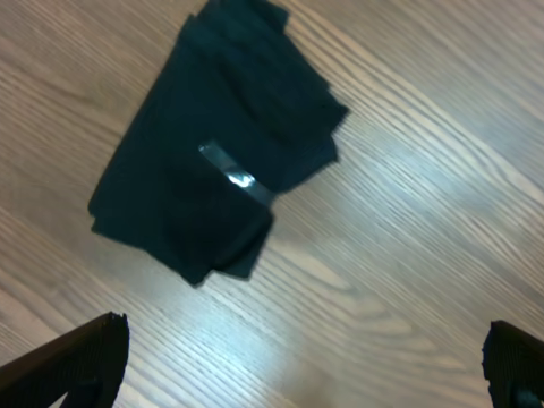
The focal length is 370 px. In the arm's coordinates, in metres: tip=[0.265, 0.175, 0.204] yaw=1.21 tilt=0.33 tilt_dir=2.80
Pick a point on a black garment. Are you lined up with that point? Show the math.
Black garment: pixel (240, 96)
Going straight down, the gripper lands at: (305, 212)
Error right in the picture ~ -0.049 m
Error up in the picture ~ 0.090 m
Picture right, in the arm's axes = (cos(yaw), sin(yaw)) = (cos(1.21), sin(1.21)) = (0.353, 0.936)
Picture up, in the arm's axes = (-sin(yaw), cos(yaw)) = (-0.936, 0.353)
Move = error right * picture right + error up * picture up = -0.049 * (0.353, 0.936) + 0.090 * (-0.936, 0.353) = (-0.102, -0.014) m
Goal = tip + move = (0.265, 0.175) + (-0.102, -0.014) = (0.163, 0.161) m
Distance to move = sqrt((-0.102)**2 + (-0.014)**2) = 0.103 m
Lined up (within 0.02 m)? 0.103 >= 0.02, so no
